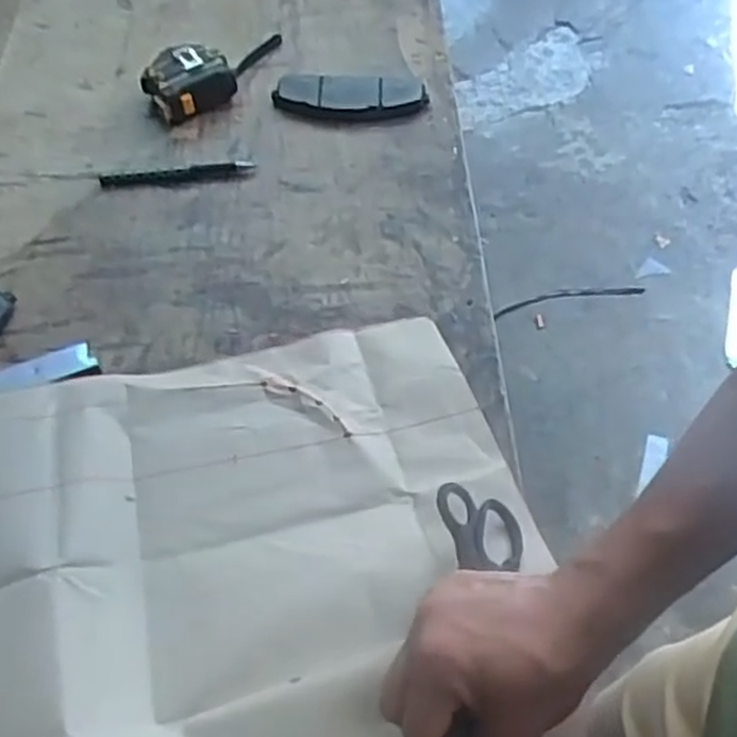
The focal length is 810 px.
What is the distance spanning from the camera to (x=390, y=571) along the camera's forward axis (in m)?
0.514

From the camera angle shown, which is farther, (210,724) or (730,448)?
(210,724)

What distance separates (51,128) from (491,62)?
1.816 m

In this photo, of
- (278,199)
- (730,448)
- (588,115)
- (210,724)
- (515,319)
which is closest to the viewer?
(730,448)

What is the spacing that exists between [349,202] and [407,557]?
0.351m

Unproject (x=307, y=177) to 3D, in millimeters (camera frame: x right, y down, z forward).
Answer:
(-54, -176, 763)

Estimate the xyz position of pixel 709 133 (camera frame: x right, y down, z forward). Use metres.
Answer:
(0.918, -0.634, 2.108)

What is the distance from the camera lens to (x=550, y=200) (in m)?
2.018

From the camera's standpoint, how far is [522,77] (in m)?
2.315

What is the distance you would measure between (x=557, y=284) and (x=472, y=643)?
5.072 ft

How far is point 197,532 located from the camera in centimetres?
54.4

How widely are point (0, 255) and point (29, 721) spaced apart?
1.353ft

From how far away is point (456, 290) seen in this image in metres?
0.670

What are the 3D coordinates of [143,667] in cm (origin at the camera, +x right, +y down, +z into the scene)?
(-12.8, 17.2, 48.3)

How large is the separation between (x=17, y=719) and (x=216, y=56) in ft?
2.020

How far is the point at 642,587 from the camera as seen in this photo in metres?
0.375

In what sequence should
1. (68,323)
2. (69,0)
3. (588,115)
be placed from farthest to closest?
(588,115) > (69,0) > (68,323)

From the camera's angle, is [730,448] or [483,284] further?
[483,284]

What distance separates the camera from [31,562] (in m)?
0.511

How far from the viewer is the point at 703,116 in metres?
2.153

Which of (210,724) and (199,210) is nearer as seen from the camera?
(210,724)

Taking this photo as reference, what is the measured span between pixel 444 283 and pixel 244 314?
16.4 cm

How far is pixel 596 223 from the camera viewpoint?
6.470 feet
